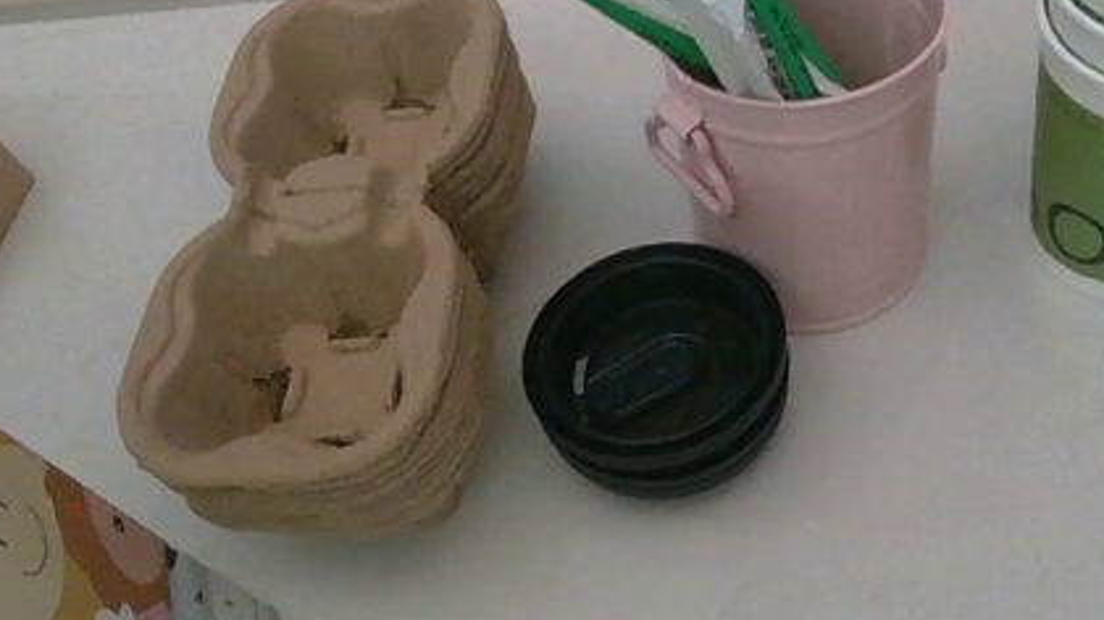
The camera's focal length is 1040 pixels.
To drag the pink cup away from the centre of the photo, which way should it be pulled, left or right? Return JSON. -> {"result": "right"}
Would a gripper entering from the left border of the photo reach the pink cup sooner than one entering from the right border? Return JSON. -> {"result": "no"}
